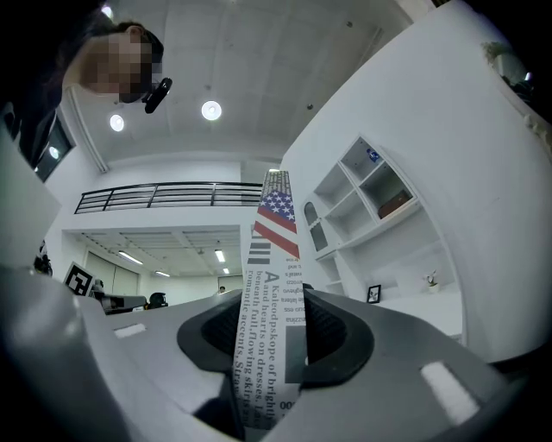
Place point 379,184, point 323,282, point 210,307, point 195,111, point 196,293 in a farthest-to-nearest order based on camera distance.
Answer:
1. point 196,293
2. point 195,111
3. point 323,282
4. point 379,184
5. point 210,307

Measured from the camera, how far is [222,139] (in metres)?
3.944

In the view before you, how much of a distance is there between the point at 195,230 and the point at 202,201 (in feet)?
2.610

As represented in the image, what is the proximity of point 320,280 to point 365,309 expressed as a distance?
1377 mm

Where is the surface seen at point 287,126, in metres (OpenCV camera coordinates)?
(0.394, -3.400, 3.974)

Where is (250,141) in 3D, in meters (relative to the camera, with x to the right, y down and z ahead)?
(-0.930, -2.947, 4.199)

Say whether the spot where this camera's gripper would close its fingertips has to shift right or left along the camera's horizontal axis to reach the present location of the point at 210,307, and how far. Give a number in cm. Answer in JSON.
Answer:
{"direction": "left", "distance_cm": 3.3}

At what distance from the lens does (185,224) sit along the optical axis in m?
2.459

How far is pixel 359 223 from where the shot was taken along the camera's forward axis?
3.632 feet

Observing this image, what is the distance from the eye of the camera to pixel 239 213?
2926mm

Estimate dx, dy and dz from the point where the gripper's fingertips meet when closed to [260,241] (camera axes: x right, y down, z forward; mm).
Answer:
(-7, -37, 6)

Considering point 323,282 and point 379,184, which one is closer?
point 379,184

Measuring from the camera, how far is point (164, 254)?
372.9 cm

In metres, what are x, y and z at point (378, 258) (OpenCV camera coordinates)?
(0.855, 0.298, 0.916)

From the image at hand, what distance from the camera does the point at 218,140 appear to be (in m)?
3.895

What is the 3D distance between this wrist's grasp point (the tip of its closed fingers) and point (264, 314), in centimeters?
3.1

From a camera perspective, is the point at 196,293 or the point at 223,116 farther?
the point at 196,293

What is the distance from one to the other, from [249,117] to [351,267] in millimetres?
4882

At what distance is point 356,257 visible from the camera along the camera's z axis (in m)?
1.078

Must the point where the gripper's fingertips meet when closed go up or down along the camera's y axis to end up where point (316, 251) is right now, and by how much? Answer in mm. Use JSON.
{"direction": "down", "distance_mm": 236}

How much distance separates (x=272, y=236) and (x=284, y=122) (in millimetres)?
5116

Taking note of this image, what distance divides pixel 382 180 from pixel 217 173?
414.7 centimetres

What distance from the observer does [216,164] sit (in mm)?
3919

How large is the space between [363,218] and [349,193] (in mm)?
291

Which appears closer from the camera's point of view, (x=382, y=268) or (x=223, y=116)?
(x=382, y=268)

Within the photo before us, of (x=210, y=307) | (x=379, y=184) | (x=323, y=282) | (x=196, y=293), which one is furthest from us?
(x=196, y=293)

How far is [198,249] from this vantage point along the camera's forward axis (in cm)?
384.2
